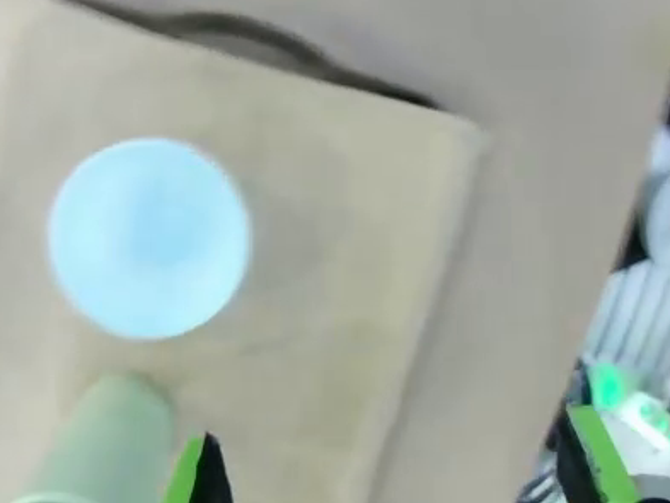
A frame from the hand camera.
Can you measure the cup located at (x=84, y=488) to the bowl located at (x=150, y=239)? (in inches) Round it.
6 in

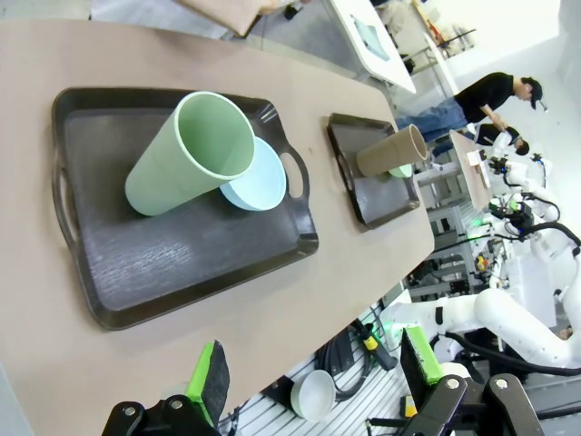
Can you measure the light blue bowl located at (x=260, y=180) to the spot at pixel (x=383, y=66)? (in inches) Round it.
42 in

